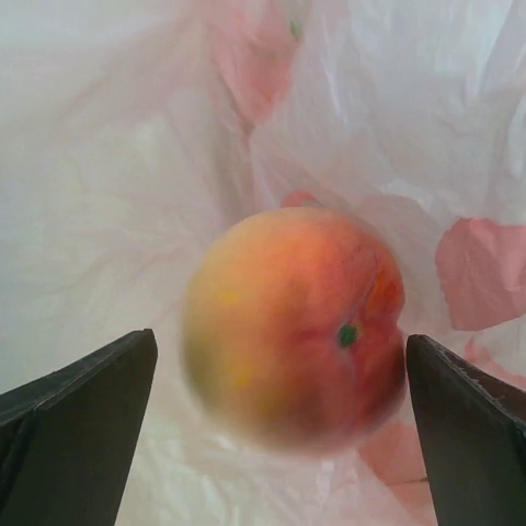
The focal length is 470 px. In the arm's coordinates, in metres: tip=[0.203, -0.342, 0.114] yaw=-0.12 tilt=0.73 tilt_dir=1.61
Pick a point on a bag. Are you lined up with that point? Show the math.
Bag: at (66, 134)
Going straight down, the gripper lands at: (279, 344)
Gap right in the picture ≈ -0.124 m
Gap up in the picture ≈ 0.079 m
Picture right, in the arm's axes = (cos(yaw), sin(yaw)) = (cos(-0.12), sin(-0.12)) = (0.993, -0.120)
Picture up, in the arm's axes = (-sin(yaw), cos(yaw)) = (0.120, 0.993)
Move = gap right × picture right + gap up × picture up = -0.124 × (0.993, -0.120) + 0.079 × (0.120, 0.993) = (-0.114, 0.093) m
Goal = tip + move = (0.203, -0.342) + (-0.114, 0.093) = (0.089, -0.249) m
Length of the move = √((-0.114)² + 0.093²) = 0.147 m
Lined up (within 0.02 m)? 0.147 ≥ 0.02, so no
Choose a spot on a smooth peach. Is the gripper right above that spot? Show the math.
Smooth peach: at (295, 289)
Going straight down, the gripper lands at: (279, 344)
Gap right in the picture ≈ 0.007 m
Gap up in the picture ≈ 0.019 m
Picture right, in the arm's axes = (cos(yaw), sin(yaw)) = (cos(-0.12), sin(-0.12)) = (0.993, -0.120)
Picture up, in the arm's axes = (-sin(yaw), cos(yaw)) = (0.120, 0.993)
Move = gap right × picture right + gap up × picture up = 0.007 × (0.993, -0.120) + 0.019 × (0.120, 0.993) = (0.009, 0.018) m
Goal = tip + move = (0.203, -0.342) + (0.009, 0.018) = (0.212, -0.324) m
Length of the move = √(0.009² + 0.018²) = 0.02012 m
Lined up (within 0.02 m)? 0.02012 ≥ 0.02, so no
